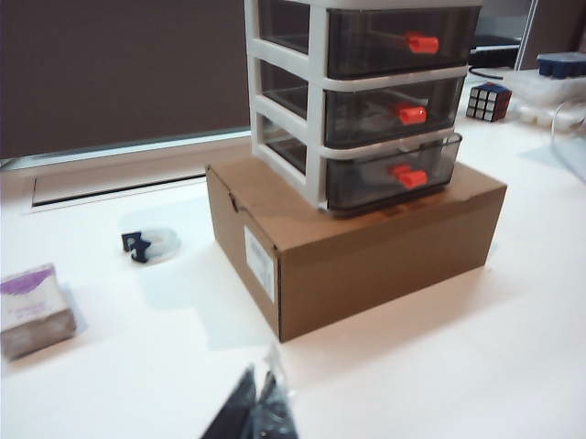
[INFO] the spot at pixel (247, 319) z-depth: 36.2 cm
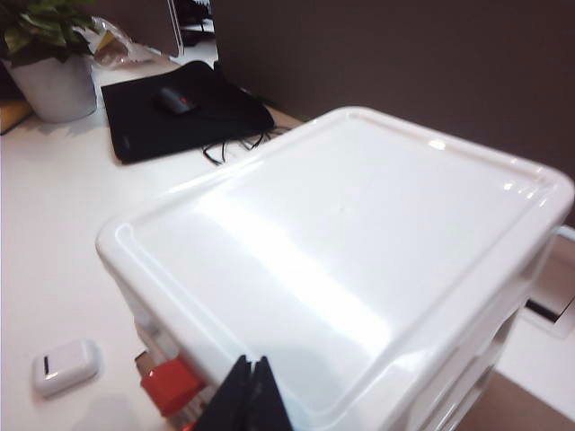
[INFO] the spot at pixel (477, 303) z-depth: 13.0 cm
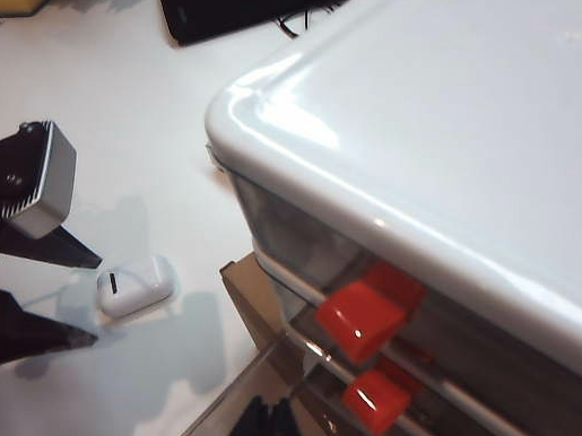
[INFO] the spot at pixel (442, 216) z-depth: 10.3 cm
